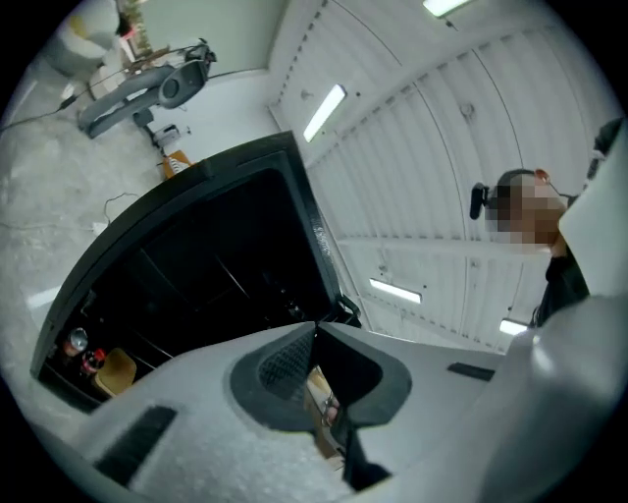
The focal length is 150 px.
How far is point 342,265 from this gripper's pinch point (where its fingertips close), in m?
3.94

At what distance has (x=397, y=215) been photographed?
203.1cm

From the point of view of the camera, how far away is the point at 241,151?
0.436 feet

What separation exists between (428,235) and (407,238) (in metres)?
0.35

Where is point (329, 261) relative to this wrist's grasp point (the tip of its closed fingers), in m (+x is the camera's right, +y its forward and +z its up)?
(0.019, 0.146, 0.034)

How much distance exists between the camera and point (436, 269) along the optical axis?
6.006ft

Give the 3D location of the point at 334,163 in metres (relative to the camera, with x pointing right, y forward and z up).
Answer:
(0.382, 2.516, 1.620)

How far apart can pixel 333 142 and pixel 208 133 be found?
2.62m

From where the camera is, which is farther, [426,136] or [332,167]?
[332,167]

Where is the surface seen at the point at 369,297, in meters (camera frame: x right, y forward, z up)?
(1.585, 3.960, -1.326)

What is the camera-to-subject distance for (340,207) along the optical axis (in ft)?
10.27

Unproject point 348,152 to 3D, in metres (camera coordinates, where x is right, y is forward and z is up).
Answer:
(0.568, 2.105, 1.578)

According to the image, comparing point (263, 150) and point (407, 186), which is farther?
point (407, 186)

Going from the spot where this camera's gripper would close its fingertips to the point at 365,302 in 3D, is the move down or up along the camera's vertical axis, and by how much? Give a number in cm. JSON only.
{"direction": "down", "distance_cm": 149.2}

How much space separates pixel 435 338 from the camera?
235.6 centimetres

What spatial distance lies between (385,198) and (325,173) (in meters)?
1.44

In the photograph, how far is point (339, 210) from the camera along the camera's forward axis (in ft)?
10.57

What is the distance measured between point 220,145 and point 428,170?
11.991 ft

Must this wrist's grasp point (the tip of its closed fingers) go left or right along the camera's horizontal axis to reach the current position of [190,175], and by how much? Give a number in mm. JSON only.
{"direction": "left", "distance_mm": 131}

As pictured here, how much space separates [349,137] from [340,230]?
2079 millimetres

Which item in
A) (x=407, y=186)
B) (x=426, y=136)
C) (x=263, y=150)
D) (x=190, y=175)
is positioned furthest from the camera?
(x=407, y=186)

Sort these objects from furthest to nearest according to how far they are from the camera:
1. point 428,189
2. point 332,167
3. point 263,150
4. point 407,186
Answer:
point 332,167
point 407,186
point 428,189
point 263,150

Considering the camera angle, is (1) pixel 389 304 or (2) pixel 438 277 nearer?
(2) pixel 438 277

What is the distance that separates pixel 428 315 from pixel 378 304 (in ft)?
4.49

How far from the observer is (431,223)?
161.6cm

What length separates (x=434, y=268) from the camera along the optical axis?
186.0cm

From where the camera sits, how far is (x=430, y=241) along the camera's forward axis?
5.538 feet
